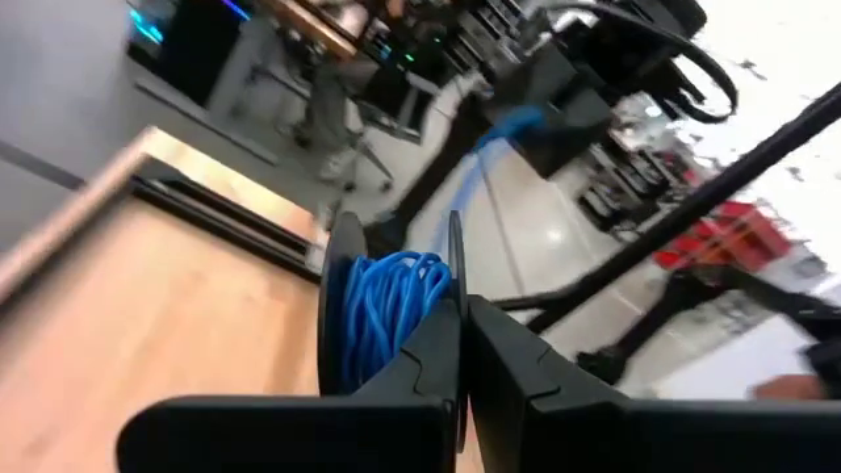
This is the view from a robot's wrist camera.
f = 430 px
The distance from the camera to the spool near x=384, y=312 is 11.8 centimetres.
The spool near x=384, y=312 lies to the gripper's left.
